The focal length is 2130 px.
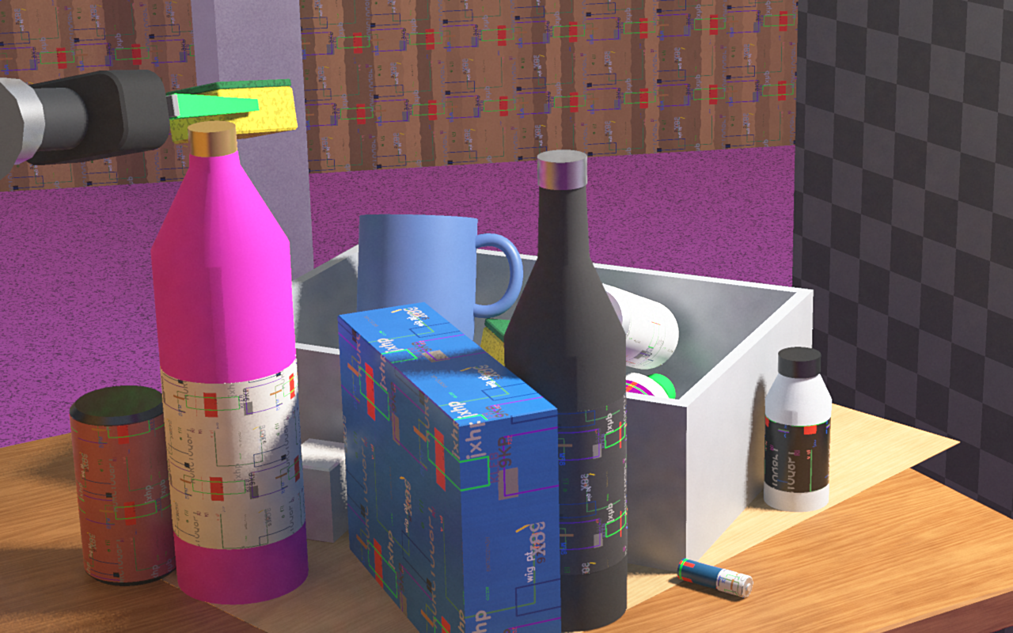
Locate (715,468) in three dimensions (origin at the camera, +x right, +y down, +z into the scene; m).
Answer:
(0.143, 0.103, 1.452)

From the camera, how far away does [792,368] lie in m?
1.488

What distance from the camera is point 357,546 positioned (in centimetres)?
145.3

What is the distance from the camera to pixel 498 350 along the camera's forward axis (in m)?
1.601

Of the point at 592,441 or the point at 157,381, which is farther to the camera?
the point at 157,381

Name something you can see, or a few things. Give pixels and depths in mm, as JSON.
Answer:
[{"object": "battery", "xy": [715, 578], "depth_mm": 1393}, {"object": "mug", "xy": [429, 266], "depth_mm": 1598}]

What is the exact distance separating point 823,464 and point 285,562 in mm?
389

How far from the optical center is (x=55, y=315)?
394.4 centimetres

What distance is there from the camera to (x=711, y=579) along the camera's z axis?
4.575ft

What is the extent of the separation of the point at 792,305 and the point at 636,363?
0.124 metres

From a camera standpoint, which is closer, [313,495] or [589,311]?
[589,311]

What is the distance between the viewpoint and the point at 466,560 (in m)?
1.254

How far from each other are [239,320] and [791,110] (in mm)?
3757

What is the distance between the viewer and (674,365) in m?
1.666

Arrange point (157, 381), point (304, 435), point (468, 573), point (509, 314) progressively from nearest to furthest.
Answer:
point (468, 573) → point (304, 435) → point (509, 314) → point (157, 381)

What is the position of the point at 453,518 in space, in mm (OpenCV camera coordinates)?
(-32, 119, 1258)

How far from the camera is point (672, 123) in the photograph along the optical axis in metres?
4.936

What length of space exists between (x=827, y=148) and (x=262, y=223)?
765mm
